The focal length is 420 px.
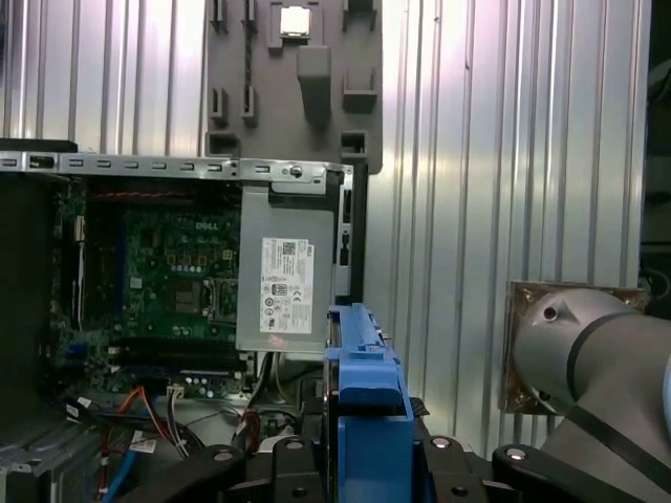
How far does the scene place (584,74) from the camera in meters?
0.499

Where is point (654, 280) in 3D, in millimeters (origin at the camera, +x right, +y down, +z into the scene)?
(986, 69, 1261)

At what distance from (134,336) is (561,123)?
570mm

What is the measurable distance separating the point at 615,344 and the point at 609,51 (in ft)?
1.198

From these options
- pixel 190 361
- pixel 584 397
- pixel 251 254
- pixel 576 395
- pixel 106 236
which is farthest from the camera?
pixel 190 361

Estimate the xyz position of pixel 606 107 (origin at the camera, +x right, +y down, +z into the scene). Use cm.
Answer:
(33.2, -18.3, 49.9)

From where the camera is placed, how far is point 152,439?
442 mm

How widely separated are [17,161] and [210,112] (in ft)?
0.662

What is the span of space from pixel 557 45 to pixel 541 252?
0.825 ft

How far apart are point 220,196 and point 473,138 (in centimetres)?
30.8

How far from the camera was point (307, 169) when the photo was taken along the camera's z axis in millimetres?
328

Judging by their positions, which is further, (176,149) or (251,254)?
(176,149)

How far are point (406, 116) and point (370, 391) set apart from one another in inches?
17.37

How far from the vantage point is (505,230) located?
499 mm

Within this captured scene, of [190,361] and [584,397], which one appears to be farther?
[190,361]

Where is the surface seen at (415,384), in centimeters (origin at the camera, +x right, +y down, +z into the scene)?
(9.9, 15.3, 50.1)

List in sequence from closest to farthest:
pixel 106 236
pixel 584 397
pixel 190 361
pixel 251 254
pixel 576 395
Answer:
pixel 251 254 → pixel 584 397 → pixel 576 395 → pixel 106 236 → pixel 190 361

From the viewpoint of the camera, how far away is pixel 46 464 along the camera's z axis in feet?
1.173

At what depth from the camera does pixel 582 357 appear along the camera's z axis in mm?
388

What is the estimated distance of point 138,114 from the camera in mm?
499

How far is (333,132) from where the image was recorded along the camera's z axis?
0.492 m

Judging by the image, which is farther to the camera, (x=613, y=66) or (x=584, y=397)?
(x=613, y=66)

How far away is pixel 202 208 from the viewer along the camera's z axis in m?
0.432
